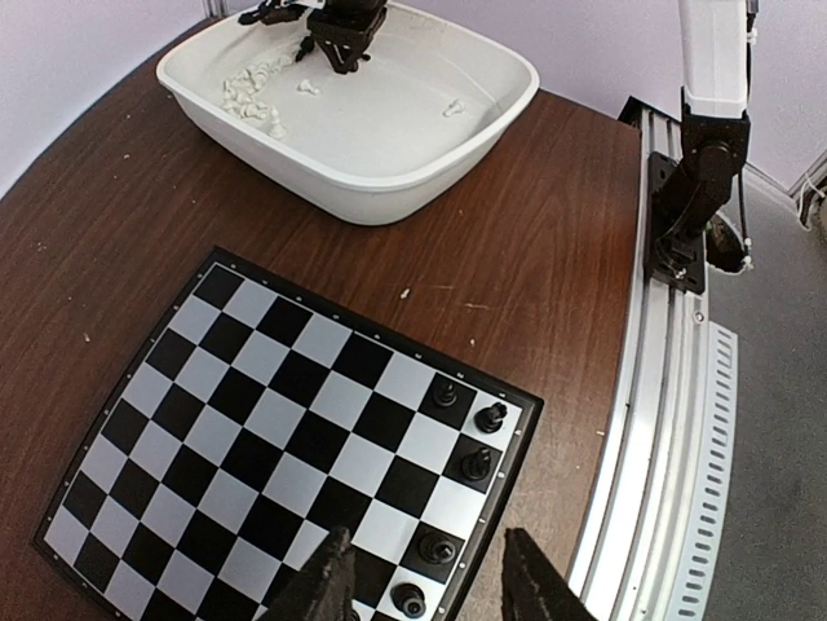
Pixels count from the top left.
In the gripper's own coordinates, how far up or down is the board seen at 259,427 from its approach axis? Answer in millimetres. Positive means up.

-82

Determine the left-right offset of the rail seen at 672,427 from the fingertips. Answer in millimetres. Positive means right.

196

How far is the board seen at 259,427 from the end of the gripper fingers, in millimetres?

201

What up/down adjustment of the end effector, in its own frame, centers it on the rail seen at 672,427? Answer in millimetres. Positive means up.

-116

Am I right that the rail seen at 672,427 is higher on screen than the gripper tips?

yes

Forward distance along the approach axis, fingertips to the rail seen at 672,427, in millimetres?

183

